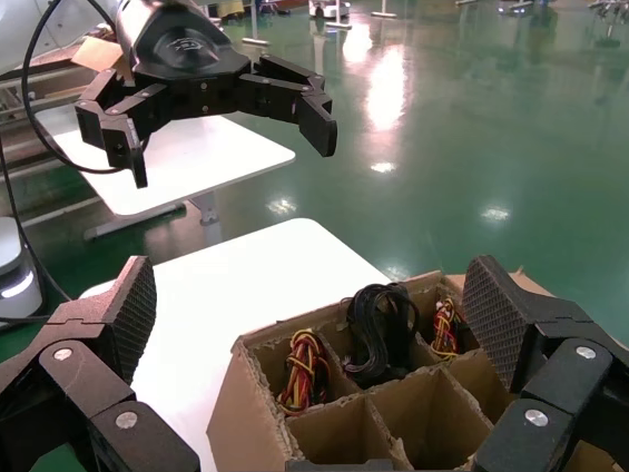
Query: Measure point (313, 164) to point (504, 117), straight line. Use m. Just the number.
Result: 1.426
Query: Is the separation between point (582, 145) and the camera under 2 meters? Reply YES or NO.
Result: NO
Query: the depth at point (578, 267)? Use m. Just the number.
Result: 2.040
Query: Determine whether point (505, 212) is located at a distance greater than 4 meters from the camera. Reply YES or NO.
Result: NO
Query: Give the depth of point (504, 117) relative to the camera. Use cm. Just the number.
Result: 336.6
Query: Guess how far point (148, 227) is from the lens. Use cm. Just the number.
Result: 237.3
